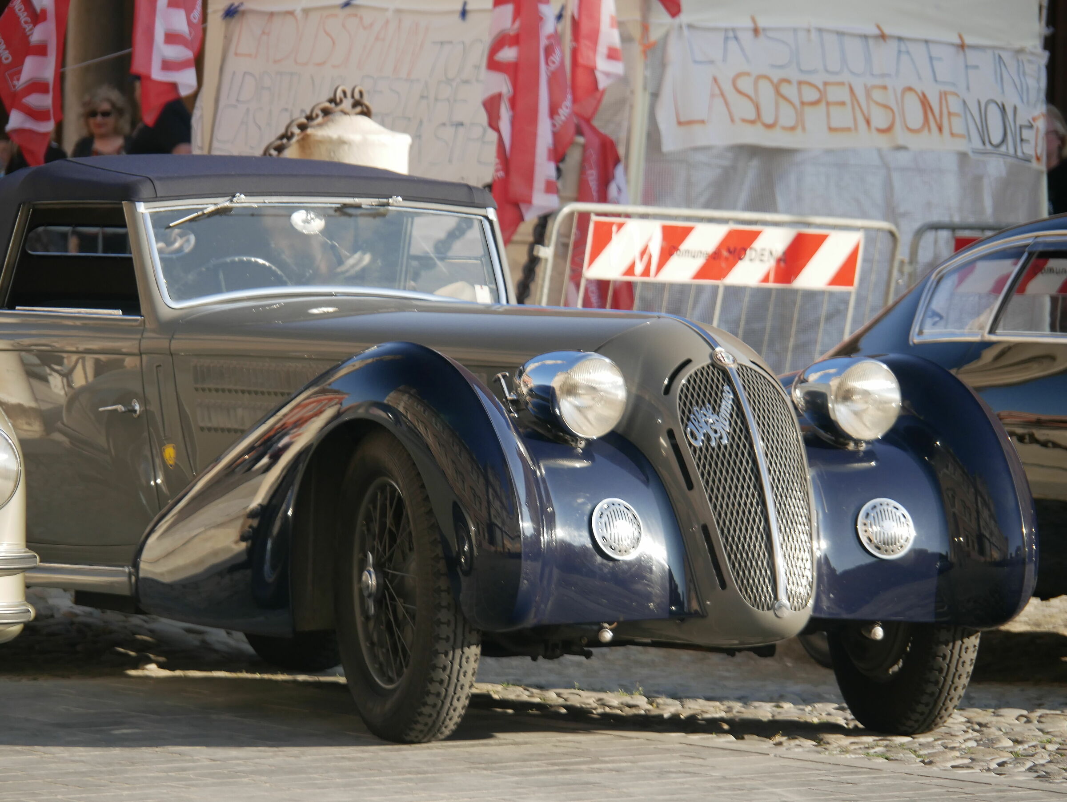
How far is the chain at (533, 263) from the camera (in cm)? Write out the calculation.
Endpoints: (545, 214), (519, 304)
True span ≈ 34.1 cm
Span in the image = √((545 - 519)² + (304 - 214)²) = 94 px
Focal length ≈ 8360 px
Depth = focal length × true span / span in the image = 8360 × 34.1 / 94 = 3032.7 cm
